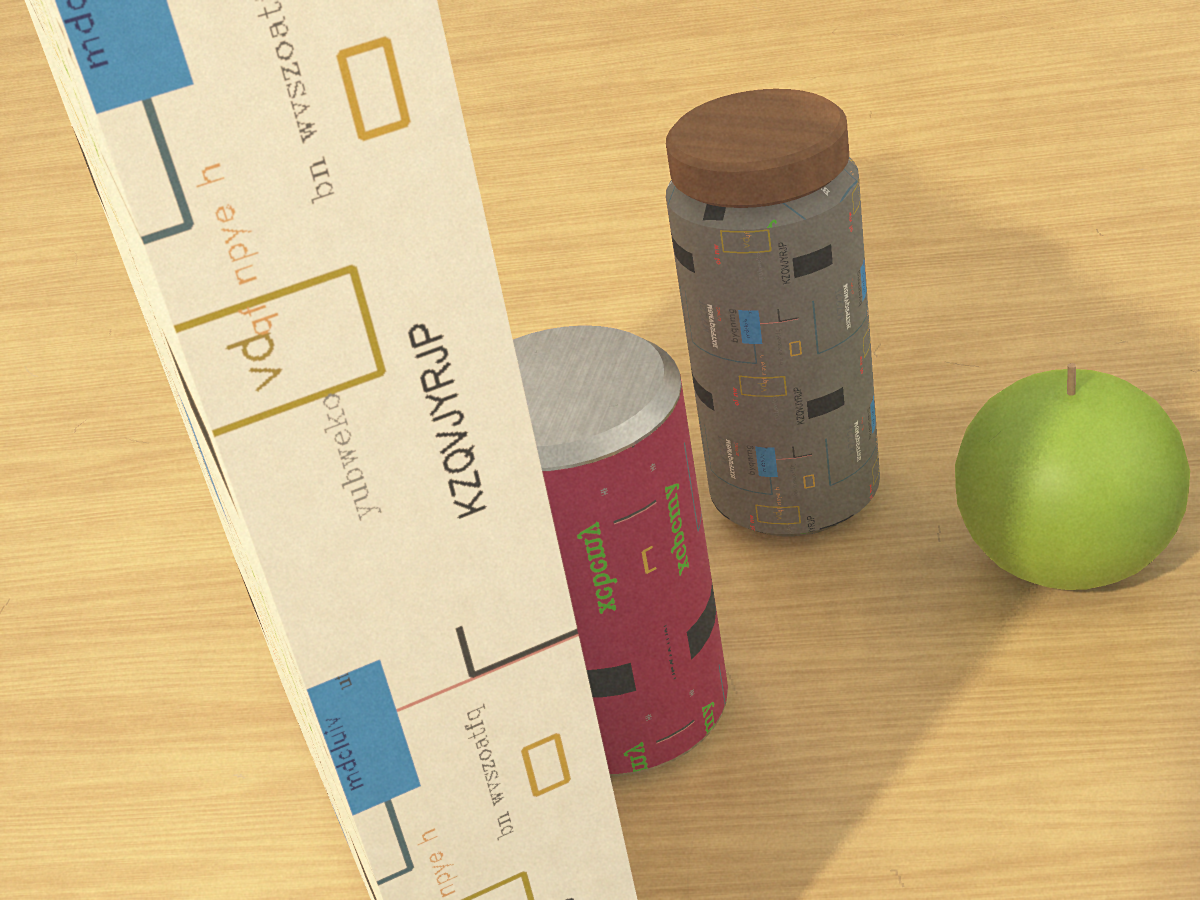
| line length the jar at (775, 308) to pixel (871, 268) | 21.2cm. |
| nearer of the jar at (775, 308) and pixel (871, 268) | The jar at (775, 308). |
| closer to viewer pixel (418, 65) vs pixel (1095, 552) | Pixel (418, 65). |
